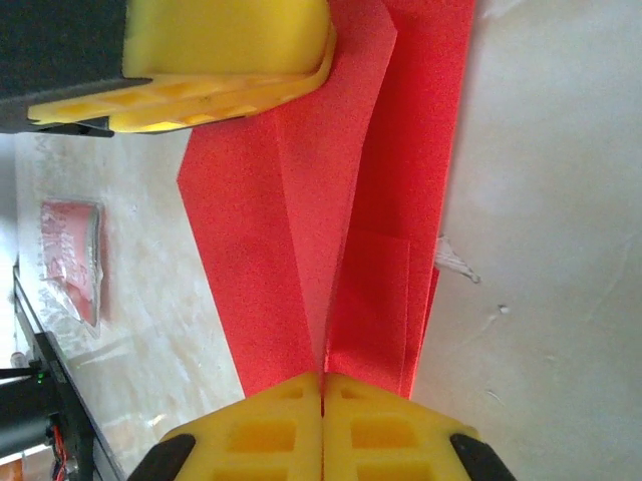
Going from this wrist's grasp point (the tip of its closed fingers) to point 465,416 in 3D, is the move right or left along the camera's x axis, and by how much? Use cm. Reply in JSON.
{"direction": "right", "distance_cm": 2.9}

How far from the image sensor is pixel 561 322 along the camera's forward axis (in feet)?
0.221

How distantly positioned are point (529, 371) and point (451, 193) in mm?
37

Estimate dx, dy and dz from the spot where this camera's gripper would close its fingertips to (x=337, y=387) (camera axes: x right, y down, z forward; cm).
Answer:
(0.3, -0.6, -1.2)

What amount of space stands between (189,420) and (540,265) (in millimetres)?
166

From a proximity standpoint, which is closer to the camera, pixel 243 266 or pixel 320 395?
pixel 320 395

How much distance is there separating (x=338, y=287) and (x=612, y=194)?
2.36 inches

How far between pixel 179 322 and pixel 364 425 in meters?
0.131

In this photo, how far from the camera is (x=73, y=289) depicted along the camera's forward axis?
285 mm

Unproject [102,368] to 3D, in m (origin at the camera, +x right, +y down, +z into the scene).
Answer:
(-0.154, 0.087, 0.276)

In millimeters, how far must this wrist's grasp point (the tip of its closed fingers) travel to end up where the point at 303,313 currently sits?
25

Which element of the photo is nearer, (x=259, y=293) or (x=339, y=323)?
(x=339, y=323)

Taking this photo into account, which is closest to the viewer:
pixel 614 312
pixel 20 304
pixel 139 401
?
pixel 614 312

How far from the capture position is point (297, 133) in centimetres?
10.5

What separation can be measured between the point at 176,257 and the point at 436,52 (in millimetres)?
139

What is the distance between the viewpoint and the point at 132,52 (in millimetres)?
63

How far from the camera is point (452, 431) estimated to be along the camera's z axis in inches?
2.53

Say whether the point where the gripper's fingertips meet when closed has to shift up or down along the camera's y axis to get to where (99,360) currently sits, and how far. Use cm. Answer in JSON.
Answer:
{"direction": "down", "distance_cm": 4.7}

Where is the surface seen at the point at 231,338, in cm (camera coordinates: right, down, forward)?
(-3.0, 3.2, 13.3)

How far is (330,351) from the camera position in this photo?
0.103m

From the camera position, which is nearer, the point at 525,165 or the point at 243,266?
the point at 525,165

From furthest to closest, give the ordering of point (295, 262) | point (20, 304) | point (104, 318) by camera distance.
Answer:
point (20, 304)
point (104, 318)
point (295, 262)

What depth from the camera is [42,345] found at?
0.418 metres

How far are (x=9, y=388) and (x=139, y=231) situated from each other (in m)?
0.268

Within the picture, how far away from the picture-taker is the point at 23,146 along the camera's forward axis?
46.7cm

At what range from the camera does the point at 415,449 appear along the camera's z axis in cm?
6.0

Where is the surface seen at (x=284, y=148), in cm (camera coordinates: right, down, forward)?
(-1.0, -2.7, 11.0)
